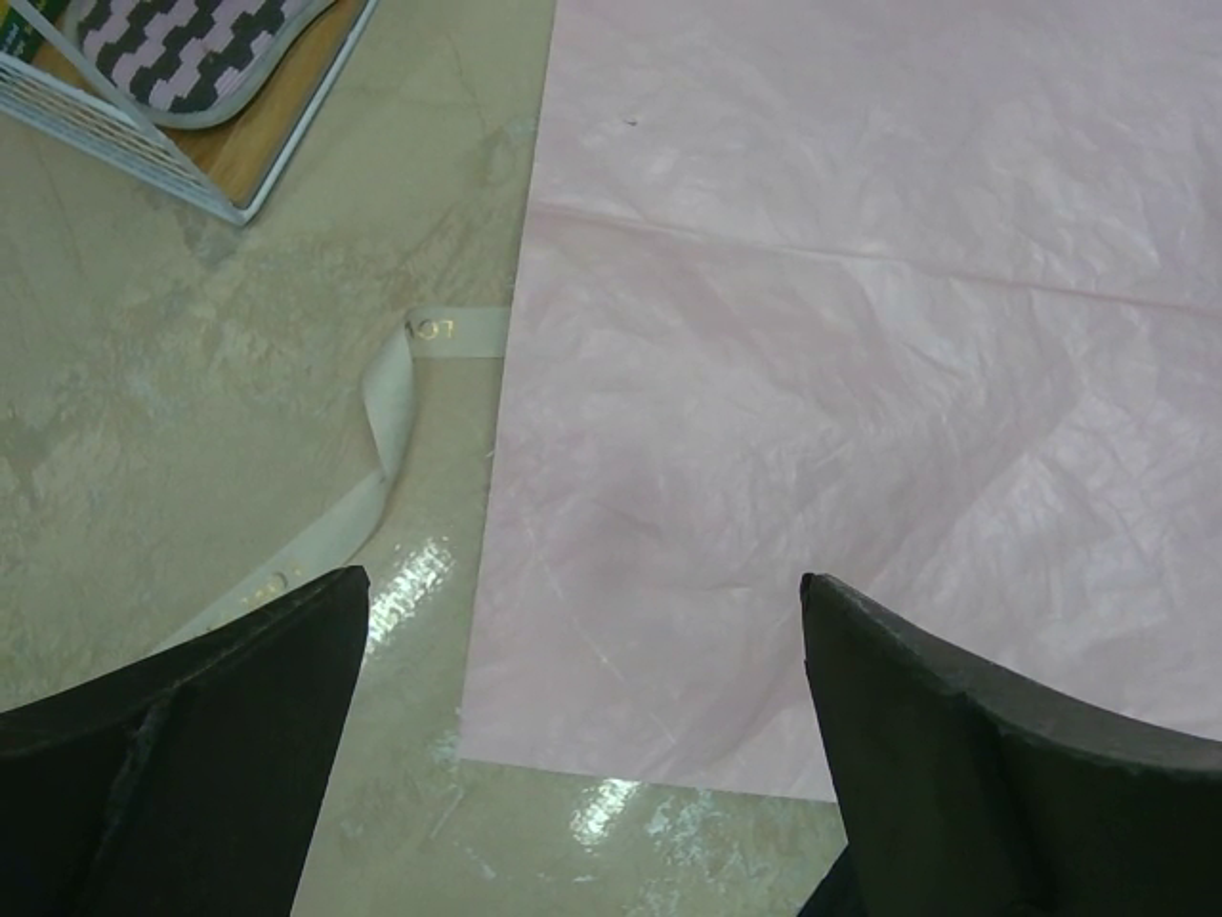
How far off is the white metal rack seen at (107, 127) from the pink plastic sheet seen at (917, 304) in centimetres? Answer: 37.6 cm
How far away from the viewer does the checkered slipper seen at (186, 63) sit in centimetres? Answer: 33.1 cm
